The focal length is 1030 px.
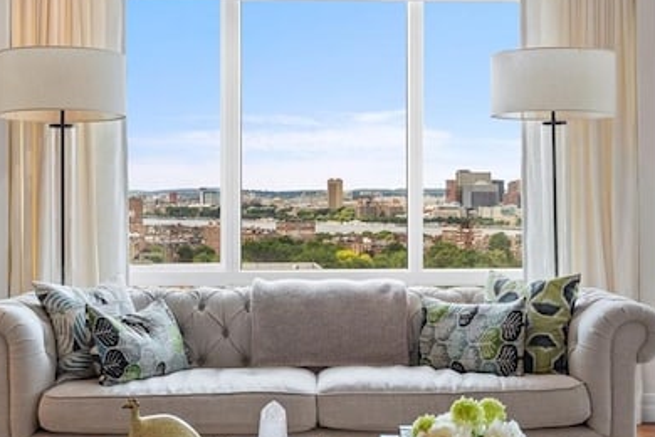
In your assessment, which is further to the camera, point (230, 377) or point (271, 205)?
point (271, 205)

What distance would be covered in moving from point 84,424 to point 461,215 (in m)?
2.75

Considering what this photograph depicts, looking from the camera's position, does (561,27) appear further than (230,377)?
Yes

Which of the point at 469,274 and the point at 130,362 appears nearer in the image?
the point at 130,362

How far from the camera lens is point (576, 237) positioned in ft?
17.0

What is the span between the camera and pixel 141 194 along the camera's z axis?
5781 millimetres

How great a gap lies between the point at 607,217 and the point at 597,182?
189 millimetres

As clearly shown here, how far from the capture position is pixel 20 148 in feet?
16.8

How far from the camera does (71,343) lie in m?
3.99

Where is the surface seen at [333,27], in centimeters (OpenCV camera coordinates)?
(3, -107, 578)

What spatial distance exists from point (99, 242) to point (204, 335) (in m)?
1.07

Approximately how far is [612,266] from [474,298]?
102cm

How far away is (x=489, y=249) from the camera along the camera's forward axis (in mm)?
5818

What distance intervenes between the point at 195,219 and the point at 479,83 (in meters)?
1.77

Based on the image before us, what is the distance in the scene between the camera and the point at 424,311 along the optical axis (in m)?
4.37

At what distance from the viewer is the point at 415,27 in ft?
18.9

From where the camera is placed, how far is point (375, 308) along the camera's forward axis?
14.3 ft

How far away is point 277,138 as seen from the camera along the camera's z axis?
5.78 metres

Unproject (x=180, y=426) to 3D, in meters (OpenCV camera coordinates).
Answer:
(-0.36, 0.51, 2.57)

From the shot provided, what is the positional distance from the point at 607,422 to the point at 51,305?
2.17 m

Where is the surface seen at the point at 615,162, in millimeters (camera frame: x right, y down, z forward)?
(1460, -285, 5190)
